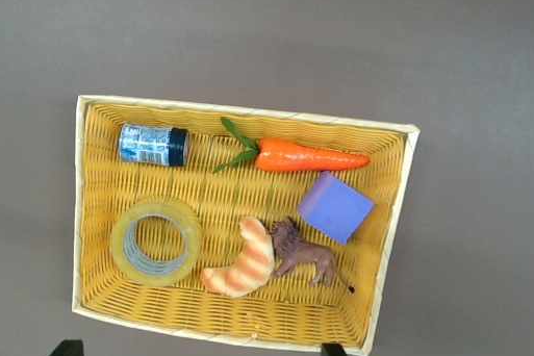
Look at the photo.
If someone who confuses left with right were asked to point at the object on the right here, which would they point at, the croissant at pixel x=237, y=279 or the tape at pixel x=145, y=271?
the tape
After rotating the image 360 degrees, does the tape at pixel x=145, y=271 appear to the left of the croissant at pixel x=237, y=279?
yes
